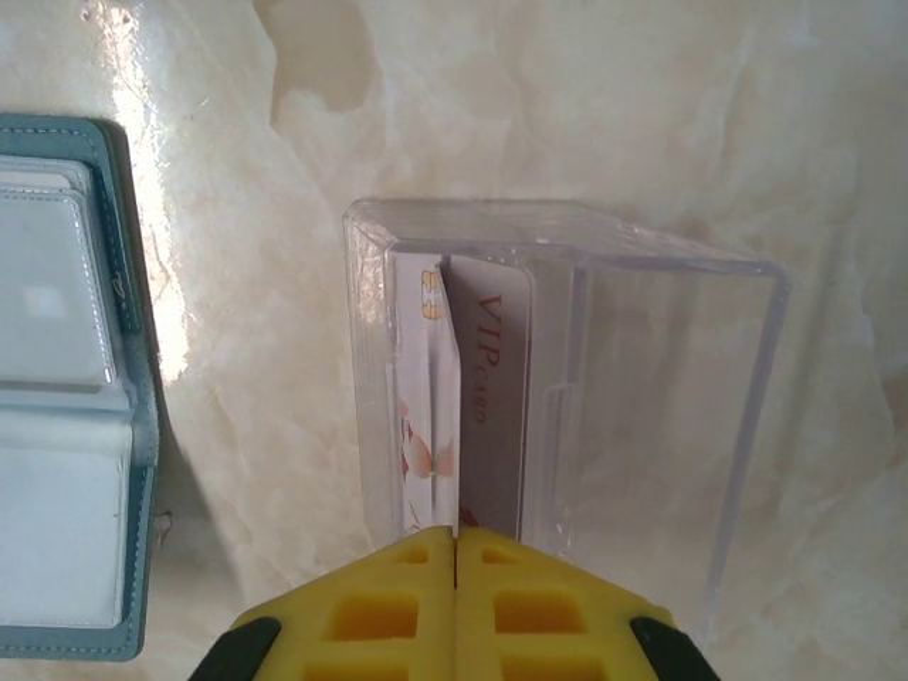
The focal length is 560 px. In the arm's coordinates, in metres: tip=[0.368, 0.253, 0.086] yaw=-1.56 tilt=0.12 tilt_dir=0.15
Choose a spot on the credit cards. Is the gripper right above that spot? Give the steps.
Credit cards: at (497, 412)
Going straight down, the gripper lands at: (458, 451)
Error right in the picture ≈ 0.008 m
Error up in the picture ≈ 0.010 m
Picture right, in the arm's axes = (cos(yaw), sin(yaw)) = (cos(-1.56), sin(-1.56)) = (0.011, -1.000)
Picture up, in the arm's axes = (-sin(yaw), cos(yaw)) = (1.000, 0.011)
Move = error right × picture right + error up × picture up = 0.008 × (0.011, -1.000) + 0.010 × (1.000, 0.011) = (0.010, -0.008) m
Target = tip + move = (0.368, 0.253) + (0.010, -0.008) = (0.378, 0.245) m
Length of the move = √(0.010² + (-0.008)²) = 0.013 m
Lined up (within 0.02 m)? 0.013 < 0.02, so yes
